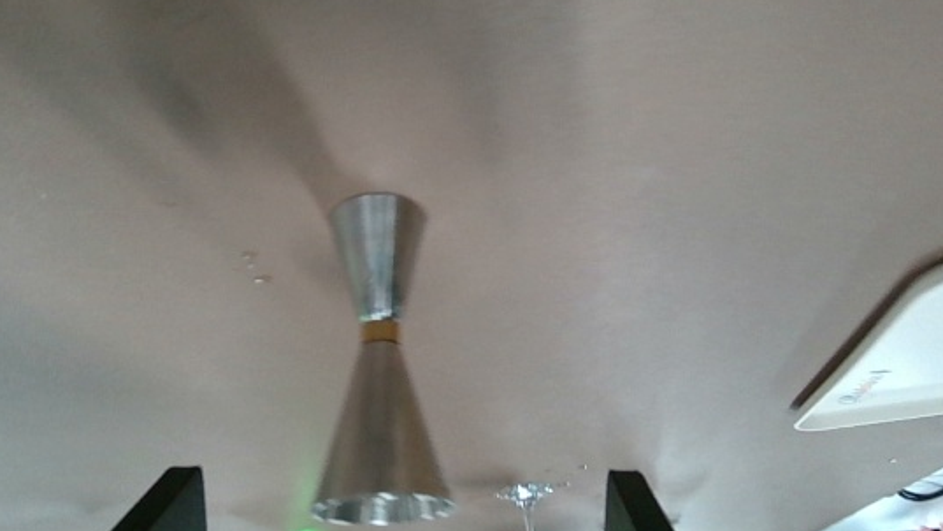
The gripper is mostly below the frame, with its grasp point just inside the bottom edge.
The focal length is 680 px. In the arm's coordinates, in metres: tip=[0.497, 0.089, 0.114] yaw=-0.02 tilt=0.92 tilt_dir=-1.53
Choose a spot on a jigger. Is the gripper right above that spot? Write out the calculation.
Jigger: pixel (376, 368)
Spot straight below the gripper: (381, 124)
Error right in the image ≈ -0.011 m
Error up in the image ≈ -0.059 m
Image right, in the arm's axes = (cos(yaw), sin(yaw)) = (cos(-0.02), sin(-0.02)) = (1.000, -0.020)
Image up, in the arm's axes = (-sin(yaw), cos(yaw)) = (0.020, 1.000)
Move = error right × image right + error up × image up = -0.011 × (1.000, -0.020) + (-0.059) × (0.020, 1.000) = (-0.012, -0.059) m
Goal = tip + move = (0.497, 0.089) + (-0.012, -0.059) = (0.485, 0.030) m
Distance to move = √((-0.012)² + (-0.059)²) = 0.060 m
Lined up (within 0.02 m)? 0.060 ≥ 0.02, so no
